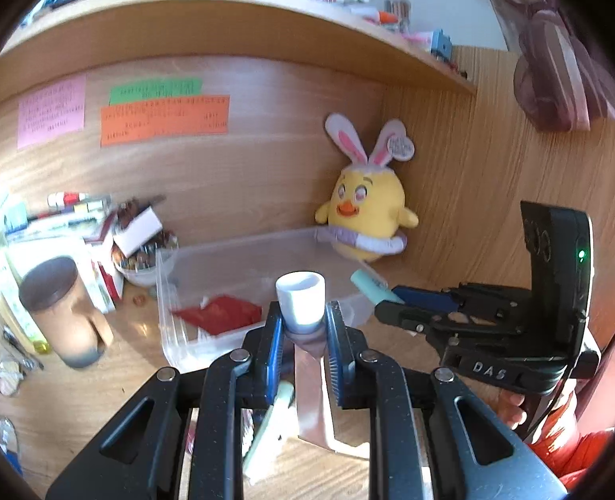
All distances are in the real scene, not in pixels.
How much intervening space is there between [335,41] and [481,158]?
278 millimetres

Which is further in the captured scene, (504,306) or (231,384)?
(504,306)

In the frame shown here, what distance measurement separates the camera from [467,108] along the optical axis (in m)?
0.288

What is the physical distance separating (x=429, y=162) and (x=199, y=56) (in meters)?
0.424

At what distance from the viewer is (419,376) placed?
7.1 cm

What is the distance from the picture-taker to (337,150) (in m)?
0.462

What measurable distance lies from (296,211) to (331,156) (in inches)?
5.26

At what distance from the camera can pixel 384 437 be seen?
0.044 meters

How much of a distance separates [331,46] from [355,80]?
199mm

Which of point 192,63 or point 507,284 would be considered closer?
point 192,63

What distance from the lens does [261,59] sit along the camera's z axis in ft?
0.979

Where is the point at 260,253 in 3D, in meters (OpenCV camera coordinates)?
(-0.070, 0.005, 0.362)

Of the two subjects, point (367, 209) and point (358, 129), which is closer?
point (367, 209)

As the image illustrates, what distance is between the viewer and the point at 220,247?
0.321 meters

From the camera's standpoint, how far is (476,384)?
234 millimetres

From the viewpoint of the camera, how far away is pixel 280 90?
346mm

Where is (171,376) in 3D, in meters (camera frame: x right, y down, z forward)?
(-0.046, 0.043, 0.065)
